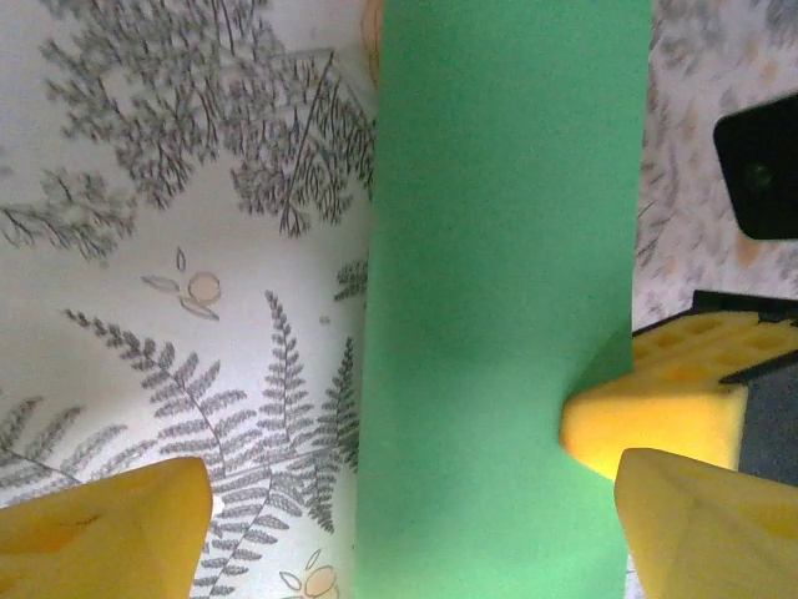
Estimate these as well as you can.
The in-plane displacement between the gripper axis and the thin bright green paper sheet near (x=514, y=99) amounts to two centimetres right and six centimetres up.
